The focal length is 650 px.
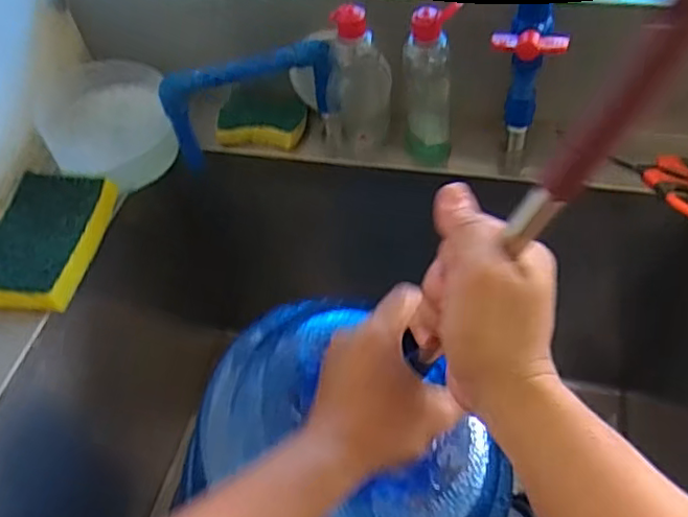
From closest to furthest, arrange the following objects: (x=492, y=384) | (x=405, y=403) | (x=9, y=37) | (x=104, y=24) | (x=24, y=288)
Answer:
(x=492, y=384) → (x=405, y=403) → (x=24, y=288) → (x=9, y=37) → (x=104, y=24)

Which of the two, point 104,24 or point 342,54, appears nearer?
point 342,54

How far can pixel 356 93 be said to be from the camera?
0.677m

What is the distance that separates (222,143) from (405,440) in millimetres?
461

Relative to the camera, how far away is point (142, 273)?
763 millimetres

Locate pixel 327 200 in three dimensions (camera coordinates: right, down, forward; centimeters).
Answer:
(-2.2, -7.8, 86.1)

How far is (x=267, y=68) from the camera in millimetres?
657

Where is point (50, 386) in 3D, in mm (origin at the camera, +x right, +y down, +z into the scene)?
(-279, 122, 620)

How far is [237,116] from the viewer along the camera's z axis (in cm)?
75.3

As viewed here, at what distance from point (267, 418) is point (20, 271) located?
29.1 centimetres

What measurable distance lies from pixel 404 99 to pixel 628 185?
0.248 metres

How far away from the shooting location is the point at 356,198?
0.867 meters

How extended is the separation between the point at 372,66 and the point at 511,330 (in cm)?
41.2

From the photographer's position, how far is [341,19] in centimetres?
60.9

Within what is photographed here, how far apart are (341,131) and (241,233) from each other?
208mm

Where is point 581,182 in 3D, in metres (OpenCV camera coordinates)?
(0.105, -0.034, 0.284)

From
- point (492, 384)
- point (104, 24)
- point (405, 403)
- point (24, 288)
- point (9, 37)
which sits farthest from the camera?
point (104, 24)

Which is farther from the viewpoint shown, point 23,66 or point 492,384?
point 23,66

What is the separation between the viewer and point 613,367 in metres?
0.952

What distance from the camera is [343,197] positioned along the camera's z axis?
0.864m

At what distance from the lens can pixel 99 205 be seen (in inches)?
25.39

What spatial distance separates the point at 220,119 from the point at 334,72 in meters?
0.163

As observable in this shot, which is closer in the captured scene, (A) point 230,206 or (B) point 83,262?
(B) point 83,262
